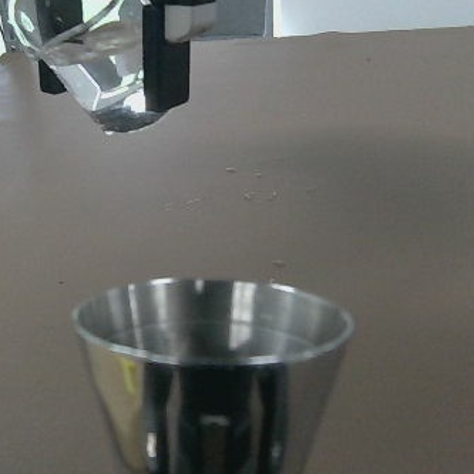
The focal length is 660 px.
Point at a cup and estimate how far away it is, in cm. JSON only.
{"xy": [214, 370], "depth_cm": 9.9}
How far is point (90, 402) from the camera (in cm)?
38.4
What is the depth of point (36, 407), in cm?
38.5
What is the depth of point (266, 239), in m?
0.532
